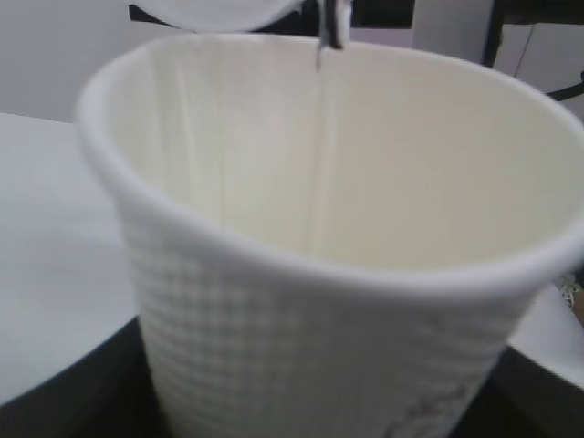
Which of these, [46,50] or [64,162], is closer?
[64,162]

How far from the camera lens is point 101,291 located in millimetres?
281

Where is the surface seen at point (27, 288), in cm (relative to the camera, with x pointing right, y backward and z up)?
(-16.0, -27.4, -5.1)

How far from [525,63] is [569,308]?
71.0 cm

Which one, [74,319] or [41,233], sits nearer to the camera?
[74,319]

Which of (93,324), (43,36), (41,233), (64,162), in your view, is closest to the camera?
(93,324)

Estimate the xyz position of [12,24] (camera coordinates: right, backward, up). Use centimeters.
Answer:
(-33.4, -54.0, 21.5)

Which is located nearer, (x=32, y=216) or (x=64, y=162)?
(x=32, y=216)

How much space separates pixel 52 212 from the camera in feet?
1.15

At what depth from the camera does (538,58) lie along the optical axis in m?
0.88

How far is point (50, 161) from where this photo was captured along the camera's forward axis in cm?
42.1

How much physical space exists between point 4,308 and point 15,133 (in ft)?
0.88

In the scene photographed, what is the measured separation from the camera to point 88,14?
56.7 cm

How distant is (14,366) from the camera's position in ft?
0.74

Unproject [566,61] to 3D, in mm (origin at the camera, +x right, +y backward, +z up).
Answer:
(511, -845, 266)

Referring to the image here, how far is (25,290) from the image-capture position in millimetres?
272

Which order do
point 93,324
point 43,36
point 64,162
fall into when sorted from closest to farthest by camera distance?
1. point 93,324
2. point 64,162
3. point 43,36

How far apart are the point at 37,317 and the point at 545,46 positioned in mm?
943

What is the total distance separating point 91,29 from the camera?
57.7 centimetres

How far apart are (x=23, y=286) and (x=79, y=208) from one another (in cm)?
9.5

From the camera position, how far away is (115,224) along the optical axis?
1.136 ft
